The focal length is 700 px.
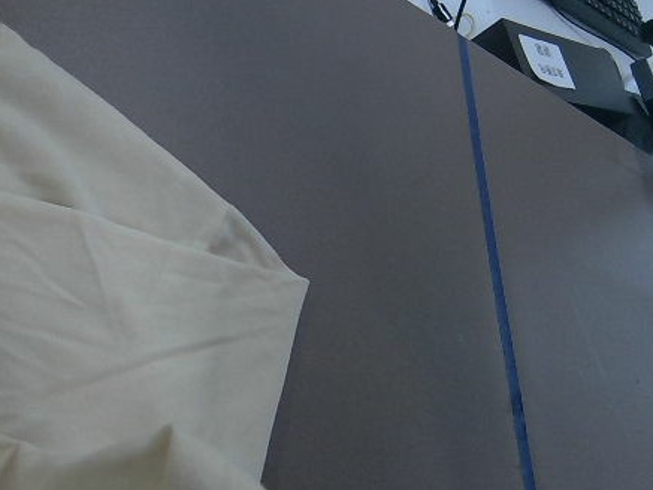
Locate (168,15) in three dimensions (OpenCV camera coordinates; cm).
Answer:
(-7.4, -10.8, 32.8)

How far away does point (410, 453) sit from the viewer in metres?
0.33

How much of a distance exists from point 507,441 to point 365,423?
0.353 feet

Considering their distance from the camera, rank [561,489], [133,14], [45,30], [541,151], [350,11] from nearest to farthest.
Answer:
1. [45,30]
2. [133,14]
3. [561,489]
4. [350,11]
5. [541,151]

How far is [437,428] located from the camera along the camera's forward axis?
350mm

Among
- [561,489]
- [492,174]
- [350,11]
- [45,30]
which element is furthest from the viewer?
[492,174]

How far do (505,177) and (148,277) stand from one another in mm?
301

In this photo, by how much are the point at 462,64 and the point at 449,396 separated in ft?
0.82

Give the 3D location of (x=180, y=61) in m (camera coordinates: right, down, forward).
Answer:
(-0.068, -0.085, 0.322)

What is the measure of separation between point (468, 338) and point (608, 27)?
0.80 metres

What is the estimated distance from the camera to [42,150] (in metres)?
0.26

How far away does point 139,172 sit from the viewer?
28.2 centimetres

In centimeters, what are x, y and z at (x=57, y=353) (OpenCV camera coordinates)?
(-9.1, 3.7, 22.8)

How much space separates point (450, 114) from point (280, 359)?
24.6cm

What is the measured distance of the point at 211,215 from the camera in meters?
0.30

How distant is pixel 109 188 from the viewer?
26.9cm

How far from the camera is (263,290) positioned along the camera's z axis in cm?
29.9

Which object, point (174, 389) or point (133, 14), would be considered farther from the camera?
point (133, 14)

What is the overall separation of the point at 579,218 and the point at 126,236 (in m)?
0.39

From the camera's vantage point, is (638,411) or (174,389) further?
(638,411)

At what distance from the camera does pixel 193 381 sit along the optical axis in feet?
0.84

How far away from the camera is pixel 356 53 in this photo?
423mm

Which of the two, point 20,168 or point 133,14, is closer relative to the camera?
point 20,168
